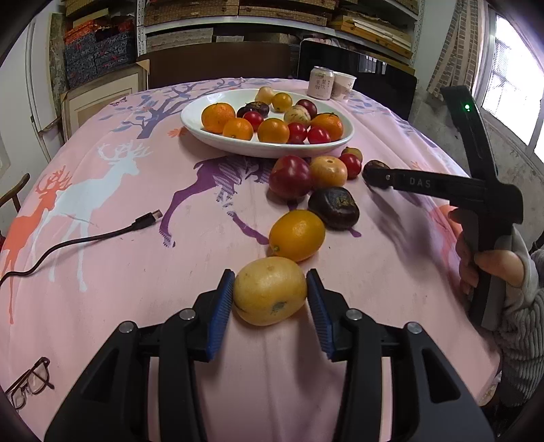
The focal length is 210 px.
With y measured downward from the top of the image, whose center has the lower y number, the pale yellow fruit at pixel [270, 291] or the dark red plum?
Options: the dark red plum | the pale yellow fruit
the dark red plum

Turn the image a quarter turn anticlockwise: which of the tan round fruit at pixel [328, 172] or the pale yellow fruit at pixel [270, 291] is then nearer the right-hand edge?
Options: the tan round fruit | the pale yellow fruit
the pale yellow fruit

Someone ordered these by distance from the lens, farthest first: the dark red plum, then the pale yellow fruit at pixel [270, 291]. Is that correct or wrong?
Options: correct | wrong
correct

